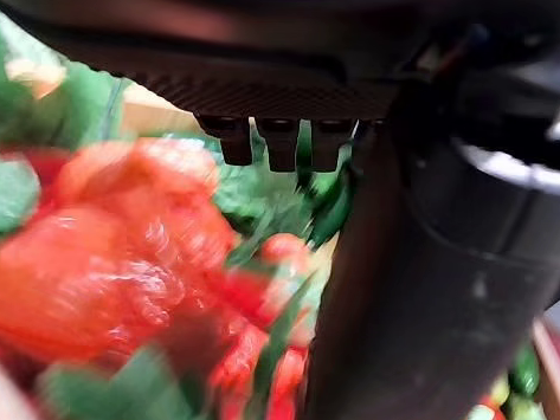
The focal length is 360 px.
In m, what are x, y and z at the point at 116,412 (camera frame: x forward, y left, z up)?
(0.088, 0.038, -0.047)

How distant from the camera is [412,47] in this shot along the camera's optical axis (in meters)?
0.049

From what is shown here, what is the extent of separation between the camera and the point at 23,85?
13.7 centimetres

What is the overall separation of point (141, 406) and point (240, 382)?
1.25 inches

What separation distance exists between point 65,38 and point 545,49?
0.223ft

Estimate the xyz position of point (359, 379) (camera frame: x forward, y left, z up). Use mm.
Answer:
(61, -14, -29)

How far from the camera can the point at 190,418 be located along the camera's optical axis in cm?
9.3

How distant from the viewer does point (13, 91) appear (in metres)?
0.134

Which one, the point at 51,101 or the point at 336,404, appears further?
the point at 51,101

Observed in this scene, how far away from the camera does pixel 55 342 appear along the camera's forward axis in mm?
90

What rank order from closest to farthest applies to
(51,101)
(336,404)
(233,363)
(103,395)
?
(336,404), (103,395), (233,363), (51,101)

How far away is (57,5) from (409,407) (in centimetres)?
8.3

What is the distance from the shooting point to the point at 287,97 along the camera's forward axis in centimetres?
7.1

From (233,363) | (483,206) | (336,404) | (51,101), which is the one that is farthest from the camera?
(51,101)

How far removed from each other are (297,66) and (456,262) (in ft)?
0.124

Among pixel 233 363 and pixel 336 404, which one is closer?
pixel 336 404

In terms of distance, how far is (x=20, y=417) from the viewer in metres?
0.081

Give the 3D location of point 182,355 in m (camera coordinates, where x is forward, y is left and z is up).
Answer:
(0.105, 0.027, -0.041)

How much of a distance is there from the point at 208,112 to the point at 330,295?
54mm

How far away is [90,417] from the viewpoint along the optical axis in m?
0.086

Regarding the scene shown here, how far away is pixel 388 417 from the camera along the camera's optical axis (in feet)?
0.208

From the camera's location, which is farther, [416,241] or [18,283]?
[18,283]
